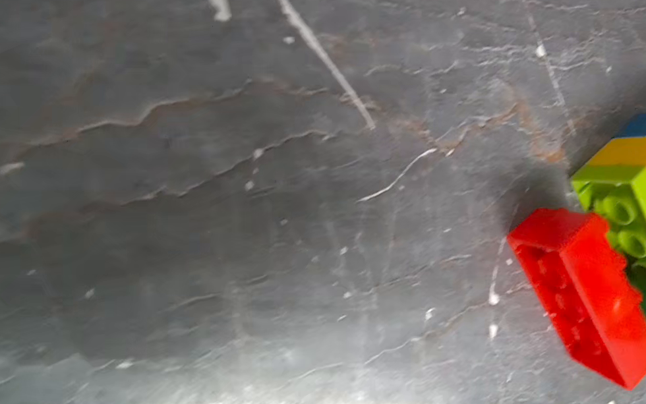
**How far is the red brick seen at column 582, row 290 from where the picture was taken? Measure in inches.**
That's 5.5 inches.

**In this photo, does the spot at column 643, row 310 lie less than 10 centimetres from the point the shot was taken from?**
No

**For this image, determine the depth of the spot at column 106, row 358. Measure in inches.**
5.5 inches or so.

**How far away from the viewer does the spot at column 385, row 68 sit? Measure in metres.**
The depth is 0.152 metres.

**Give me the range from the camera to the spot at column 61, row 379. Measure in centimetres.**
That's 13.8 centimetres.

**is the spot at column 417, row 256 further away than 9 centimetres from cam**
Yes

